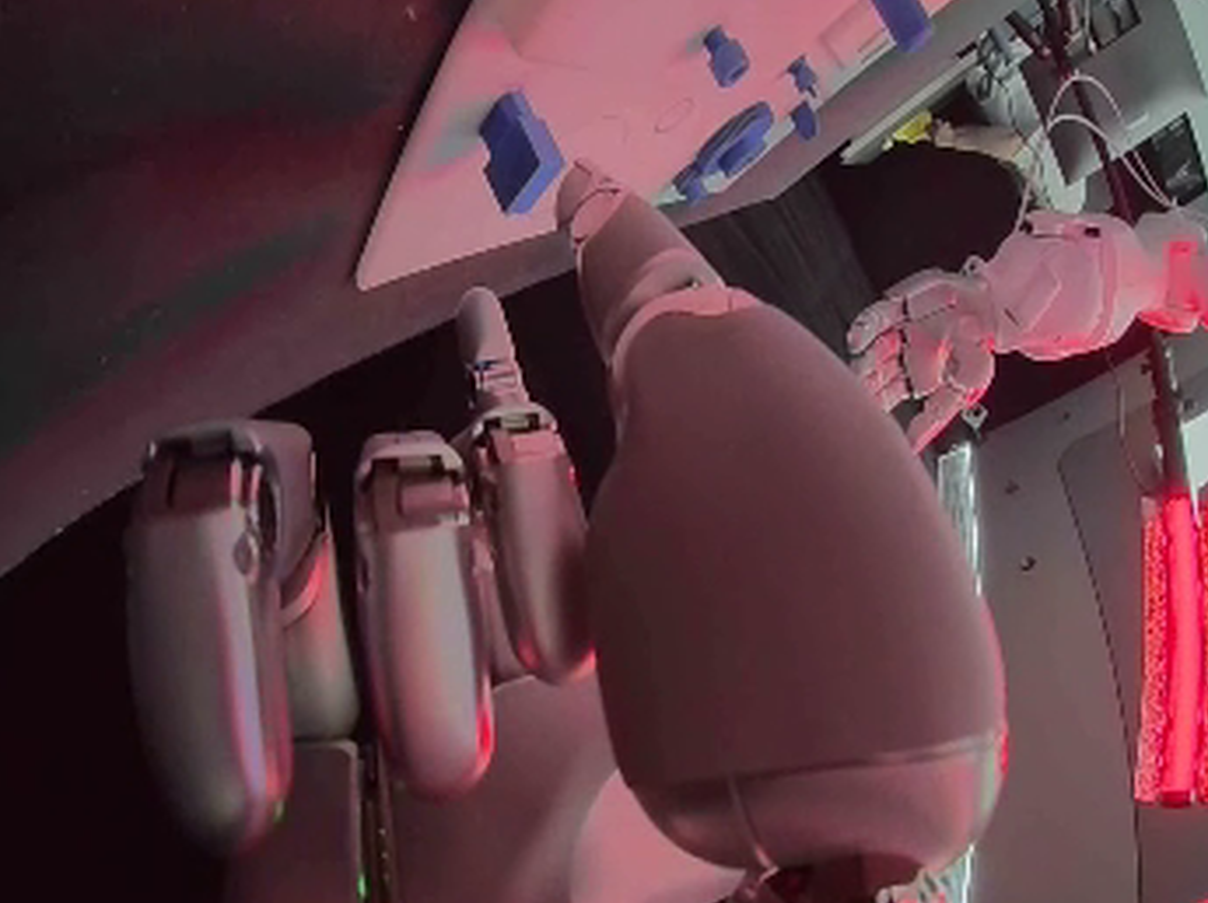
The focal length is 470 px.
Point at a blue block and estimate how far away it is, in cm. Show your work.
Pixel: (523, 162)
Opposite edges: (484, 168), (550, 136)
Size in the image = sqrt((550 - 484)**2 + (168 - 136)**2) = 73 px
Real size ~ 2.1 cm
Distance = focal length * real size / size in the image = 470 * 2.1 / 73 = 13.5 cm
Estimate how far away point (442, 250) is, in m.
0.200
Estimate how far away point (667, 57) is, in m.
0.143
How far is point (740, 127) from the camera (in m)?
0.278
